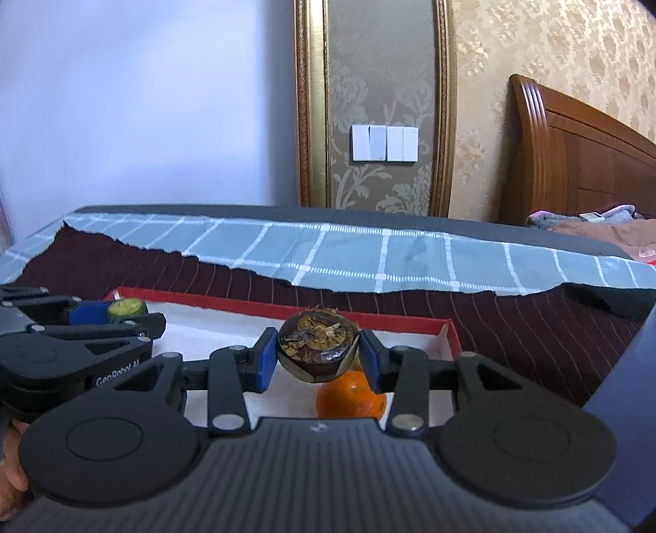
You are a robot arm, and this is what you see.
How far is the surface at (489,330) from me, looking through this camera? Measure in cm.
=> 25.0 cm
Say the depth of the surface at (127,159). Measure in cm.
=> 77.5 cm
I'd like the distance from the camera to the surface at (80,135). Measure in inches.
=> 28.0 in
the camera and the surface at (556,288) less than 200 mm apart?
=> no
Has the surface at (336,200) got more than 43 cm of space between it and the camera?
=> yes
